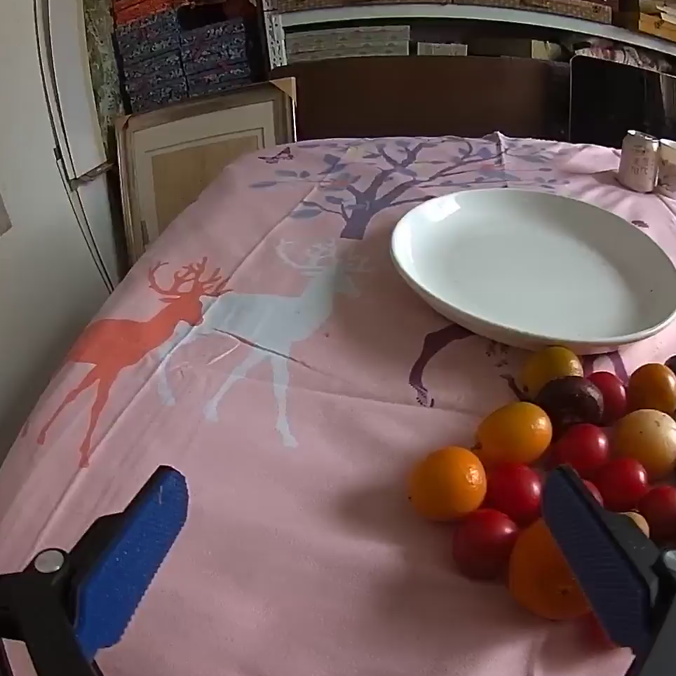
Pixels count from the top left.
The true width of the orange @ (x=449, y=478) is 3.7 centimeters.
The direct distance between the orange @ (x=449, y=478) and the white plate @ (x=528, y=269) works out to 24.5 centimeters.
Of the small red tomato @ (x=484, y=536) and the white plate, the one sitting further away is the white plate.
